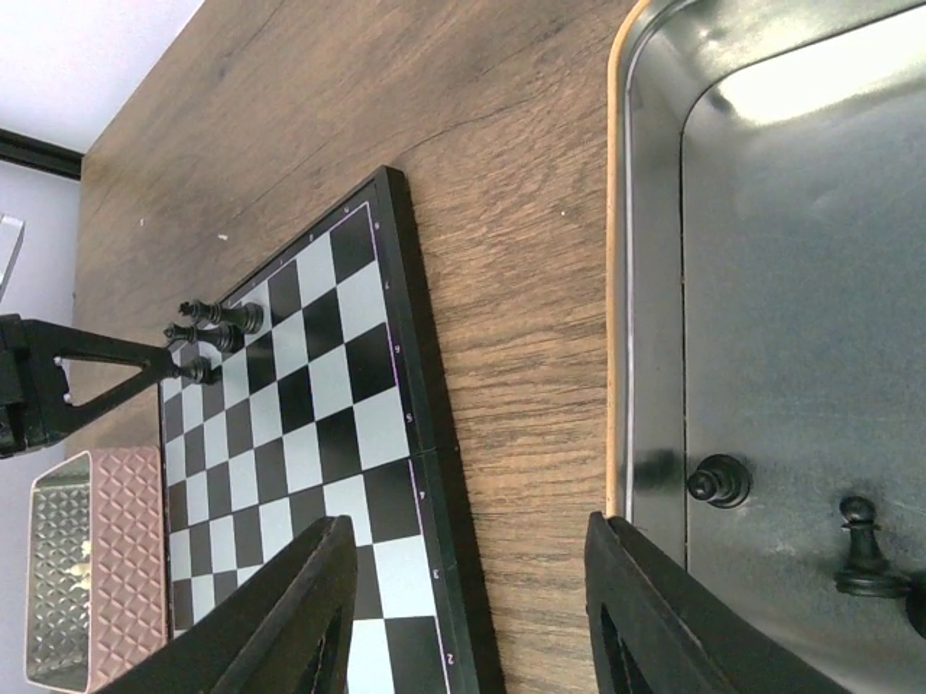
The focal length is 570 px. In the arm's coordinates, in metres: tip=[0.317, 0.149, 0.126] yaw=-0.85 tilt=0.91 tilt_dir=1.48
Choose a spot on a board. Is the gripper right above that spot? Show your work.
Board: at (326, 420)
Going straight down, the gripper lands at: (666, 511)
Offset right in the picture ≈ -0.178 m
Offset up in the picture ≈ 0.031 m
Picture right, in the arm's axes = (cos(yaw), sin(yaw)) = (cos(-0.85), sin(-0.85)) = (0.660, -0.751)
Picture up, in the arm's axes = (-sin(yaw), cos(yaw)) = (0.751, 0.660)
Move = offset right × picture right + offset up × picture up = -0.178 × (0.660, -0.751) + 0.031 × (0.751, 0.660) = (-0.094, 0.154) m
New position = tip + move = (0.317, 0.149) + (-0.094, 0.154) = (0.223, 0.303) m
Distance to move = √((-0.094)² + 0.154²) = 0.180 m
Lined up (within 0.02 m)? 0.180 ≥ 0.02, so no
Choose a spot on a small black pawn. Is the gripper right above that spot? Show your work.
Small black pawn: at (246, 317)
Going straight down, the gripper lands at: (666, 511)
Offset right in the picture ≈ -0.245 m
Offset up in the picture ≈ 0.093 m
Picture right, in the arm's axes = (cos(yaw), sin(yaw)) = (cos(-0.85), sin(-0.85)) = (0.660, -0.751)
Picture up, in the arm's axes = (-sin(yaw), cos(yaw)) = (0.751, 0.660)
Move = offset right × picture right + offset up × picture up = -0.245 × (0.660, -0.751) + 0.093 × (0.751, 0.660) = (-0.092, 0.245) m
New position = tip + move = (0.317, 0.149) + (-0.092, 0.245) = (0.225, 0.394) m
Distance to move = √((-0.092)² + 0.245²) = 0.262 m
Lined up (within 0.02 m)? 0.262 ≥ 0.02, so no
